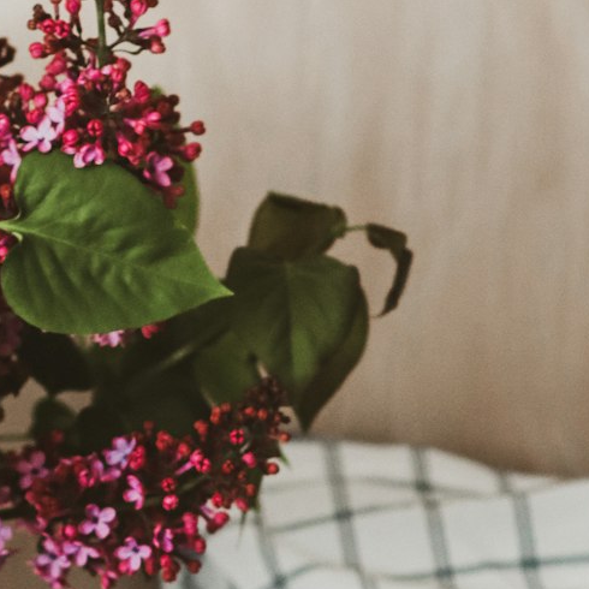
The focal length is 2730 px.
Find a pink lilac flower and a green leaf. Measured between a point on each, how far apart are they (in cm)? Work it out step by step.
Pink lilac flower: at (91, 67), depth ~ 103.1 cm
Green leaf: at (97, 250), depth ~ 101.3 cm
Difference in the image plane ~ 7.2 cm
Depth difference = 103.1 - 101.3 = 1.8 cm
Distance = sqrt(difference in the image plane**2 + depth difference**2) = sqrt(7.2**2 + 1.8**2) = 7.4 cm
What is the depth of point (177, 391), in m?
1.183
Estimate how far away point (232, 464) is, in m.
1.090
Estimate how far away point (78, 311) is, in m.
1.009
